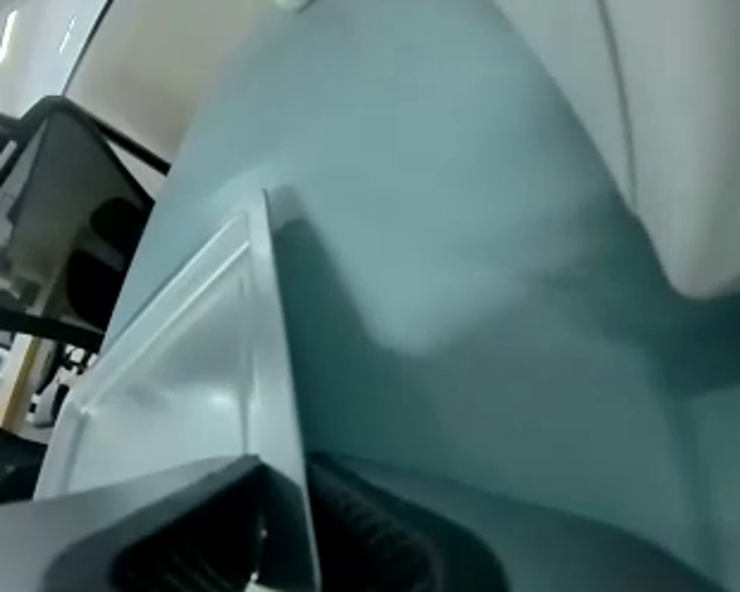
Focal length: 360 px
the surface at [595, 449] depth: 77 millimetres
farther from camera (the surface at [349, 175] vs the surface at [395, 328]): the surface at [349, 175]
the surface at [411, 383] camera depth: 112 millimetres
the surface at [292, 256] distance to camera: 174 millimetres
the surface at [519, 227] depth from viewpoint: 111 millimetres
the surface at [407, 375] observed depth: 114 millimetres
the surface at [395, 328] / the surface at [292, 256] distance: 75 millimetres
